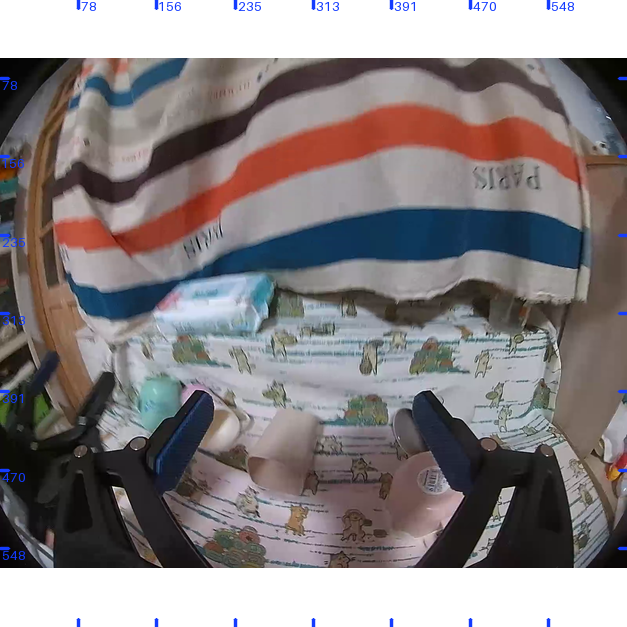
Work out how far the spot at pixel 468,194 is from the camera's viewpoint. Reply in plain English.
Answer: Maybe 24.8cm.
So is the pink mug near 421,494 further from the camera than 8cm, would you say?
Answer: yes
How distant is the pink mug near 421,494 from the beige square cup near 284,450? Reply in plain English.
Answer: About 15.7cm apart.
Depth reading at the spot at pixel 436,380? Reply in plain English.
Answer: Roughly 34.5cm.
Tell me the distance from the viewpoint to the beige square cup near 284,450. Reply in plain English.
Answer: The camera is 24.6cm from the beige square cup near 284,450.
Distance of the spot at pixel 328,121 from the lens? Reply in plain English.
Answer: Maybe 24.0cm.
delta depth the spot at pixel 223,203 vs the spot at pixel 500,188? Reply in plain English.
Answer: That's about 12.2cm.
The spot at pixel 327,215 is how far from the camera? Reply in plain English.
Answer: The depth is 30.9cm.
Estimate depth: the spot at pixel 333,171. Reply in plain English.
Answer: I'd say 27.4cm.
